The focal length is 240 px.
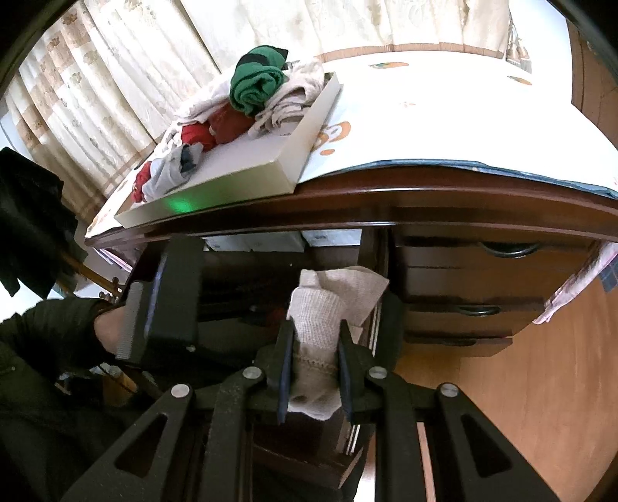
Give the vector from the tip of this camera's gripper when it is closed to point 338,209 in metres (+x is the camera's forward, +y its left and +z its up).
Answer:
(0.046, -0.019, 0.080)

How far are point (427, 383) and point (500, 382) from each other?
274mm

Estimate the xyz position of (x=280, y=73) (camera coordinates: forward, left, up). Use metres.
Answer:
(0.199, 0.035, 0.216)

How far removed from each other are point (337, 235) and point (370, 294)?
18.0cm

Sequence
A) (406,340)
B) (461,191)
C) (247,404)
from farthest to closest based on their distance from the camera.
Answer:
1. (406,340)
2. (461,191)
3. (247,404)

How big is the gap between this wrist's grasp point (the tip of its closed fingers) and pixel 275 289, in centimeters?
21.1

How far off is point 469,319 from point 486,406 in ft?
1.518

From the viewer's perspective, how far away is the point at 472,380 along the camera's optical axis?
578 millimetres

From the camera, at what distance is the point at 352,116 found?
20.7 centimetres

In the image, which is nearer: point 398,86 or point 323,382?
point 323,382

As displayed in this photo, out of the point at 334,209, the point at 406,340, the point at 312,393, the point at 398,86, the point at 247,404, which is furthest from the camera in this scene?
the point at 406,340

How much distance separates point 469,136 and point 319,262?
0.246 m

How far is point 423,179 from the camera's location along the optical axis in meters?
0.138

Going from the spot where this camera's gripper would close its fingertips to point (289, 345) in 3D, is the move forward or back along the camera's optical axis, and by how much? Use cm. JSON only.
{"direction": "back", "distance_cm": 3.2}

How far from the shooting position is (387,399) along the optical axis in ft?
0.209

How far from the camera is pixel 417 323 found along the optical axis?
0.437 m

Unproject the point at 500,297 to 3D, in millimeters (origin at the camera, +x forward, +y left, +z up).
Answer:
(299, -312, -53)

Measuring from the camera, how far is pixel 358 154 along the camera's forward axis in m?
0.161

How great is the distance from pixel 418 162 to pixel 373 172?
33 mm

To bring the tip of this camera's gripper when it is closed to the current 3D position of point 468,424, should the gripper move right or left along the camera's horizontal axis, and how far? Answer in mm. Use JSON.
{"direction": "right", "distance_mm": 49}

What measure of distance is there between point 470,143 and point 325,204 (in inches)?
4.97

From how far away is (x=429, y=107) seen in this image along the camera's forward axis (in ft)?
0.589

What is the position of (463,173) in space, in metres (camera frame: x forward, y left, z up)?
(0.128, -0.103, 0.063)

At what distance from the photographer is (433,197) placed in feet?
0.458

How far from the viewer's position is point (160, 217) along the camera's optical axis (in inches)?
9.33

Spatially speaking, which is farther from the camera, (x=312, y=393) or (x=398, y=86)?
(x=398, y=86)

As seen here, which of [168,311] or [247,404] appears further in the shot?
[168,311]
